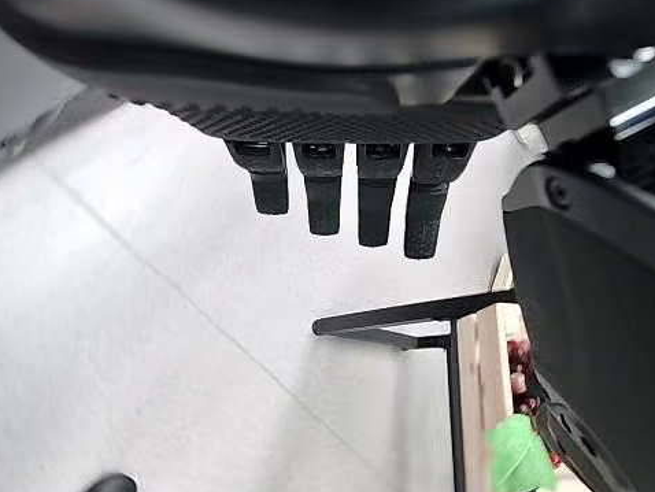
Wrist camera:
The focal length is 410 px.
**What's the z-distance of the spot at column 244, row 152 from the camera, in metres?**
~0.127 metres.

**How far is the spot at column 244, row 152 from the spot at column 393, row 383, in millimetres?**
~844 millimetres.

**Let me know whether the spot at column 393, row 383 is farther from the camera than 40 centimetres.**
Yes.

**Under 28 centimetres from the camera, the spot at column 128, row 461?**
No.

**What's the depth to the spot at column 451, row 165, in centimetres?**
~13.0 centimetres.

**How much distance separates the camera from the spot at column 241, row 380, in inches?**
~26.3 inches.

